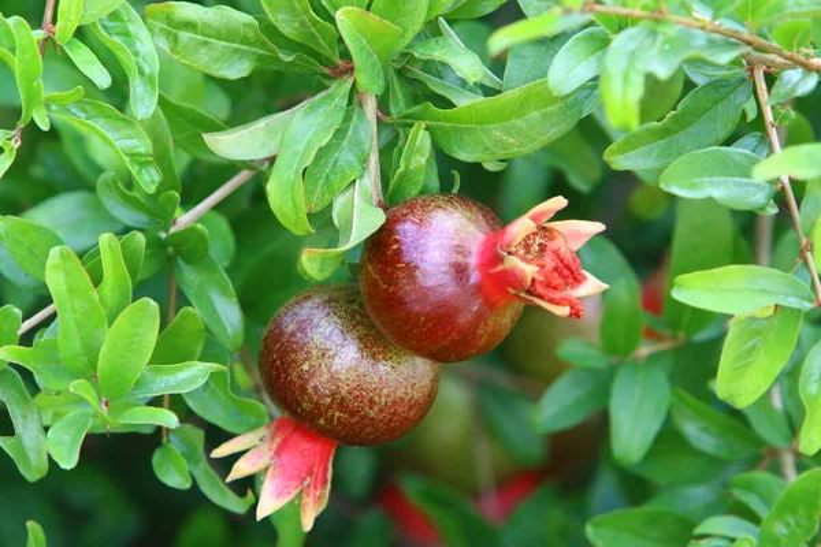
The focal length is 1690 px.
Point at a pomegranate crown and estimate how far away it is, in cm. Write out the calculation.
Pixel: (539, 261)
Opposite edges: (479, 263), (605, 283)
Size in the image = sqrt((605 - 479)^2 + (283 - 263)^2) = 128 px
Actual size ≈ 3.8 cm
Depth = focal length * actual size / size in the image = 1690 * 3.8 / 128 = 50.2 cm
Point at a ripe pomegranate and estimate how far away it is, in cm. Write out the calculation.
Pixel: (470, 274)
Opposite edges: (360, 287), (604, 227)
Size in the image = sqrt((604 - 360)^2 + (287 - 227)^2) = 251 px
Actual size ≈ 7.4 cm
Depth = focal length * actual size / size in the image = 1690 * 7.4 / 251 = 49.8 cm
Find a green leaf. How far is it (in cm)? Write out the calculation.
Pixel: (500, 123)
Opposite edges: (398, 119), (580, 114)
Size in the image = sqrt((580 - 398)^2 + (119 - 114)^2) = 182 px
Actual size ≈ 5.6 cm
Depth = focal length * actual size / size in the image = 1690 * 5.6 / 182 = 52.0 cm
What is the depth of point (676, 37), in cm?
46.8
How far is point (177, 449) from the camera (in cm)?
55.6
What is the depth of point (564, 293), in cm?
49.5
